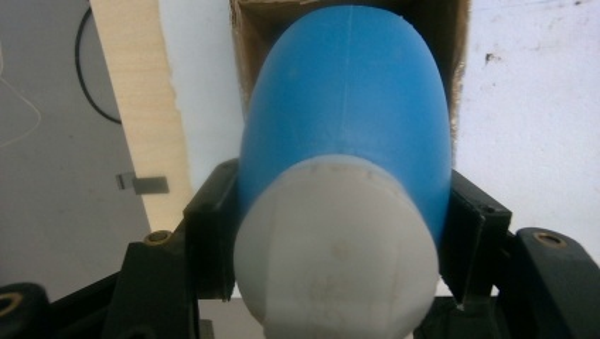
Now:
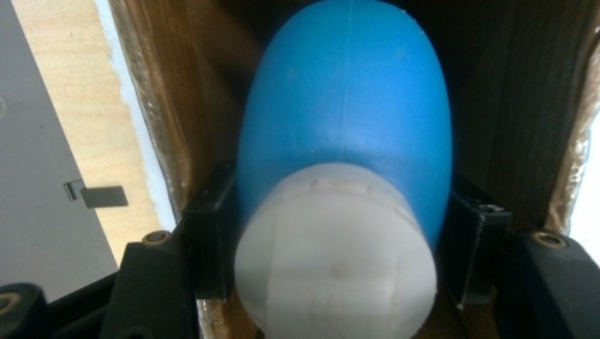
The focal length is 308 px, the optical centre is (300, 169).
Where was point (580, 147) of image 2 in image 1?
[455, 122]
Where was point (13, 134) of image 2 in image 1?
[44, 143]
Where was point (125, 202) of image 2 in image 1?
[167, 190]
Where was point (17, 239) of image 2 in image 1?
[38, 242]
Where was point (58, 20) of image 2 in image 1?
[131, 48]
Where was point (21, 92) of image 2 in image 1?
[55, 105]
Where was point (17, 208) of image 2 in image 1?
[41, 212]
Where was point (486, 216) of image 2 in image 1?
on the gripper
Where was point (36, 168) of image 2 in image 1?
[61, 175]
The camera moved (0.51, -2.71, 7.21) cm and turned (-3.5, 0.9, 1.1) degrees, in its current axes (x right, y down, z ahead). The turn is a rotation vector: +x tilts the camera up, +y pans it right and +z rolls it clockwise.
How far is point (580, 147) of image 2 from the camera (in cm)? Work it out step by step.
In image 1: (455, 122)
Lens distortion: small
With the camera's turn undone = (455, 122) rotated by (3.5, -0.9, -1.1) degrees = (450, 100)
Disparity in x = 450 − 580 = -130 px
Pixels from centre = 450 − 300 = 150 px
Depth = (focal length × move right − pixels from centre × move ahead) ÷ disparity = (308 × 0.51 − 150 × 7.21) ÷ (-130) = (157.08 − 1081.5) ÷ (-130) = -924.42 ÷ (-130) = 7.1 cm
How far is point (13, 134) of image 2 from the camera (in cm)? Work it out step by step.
In image 1: (44, 143)
Lens distortion: small
With the camera's turn undone = (44, 143) rotated by (3.5, -0.9, -1.1) degrees = (33, 129)
Disparity in x = 33 − 13 = 20 px
Pixels from centre = 33 − 300 = -267 px
Depth = (focal length × move right − pixels from centre × move ahead) ÷ disparity = (308 × 0.51 − (-267) × 7.21) ÷ 20 = (157.08 − (-1925.07)) ÷ 20 = 2082.15 ÷ 20 = 104.1 cm
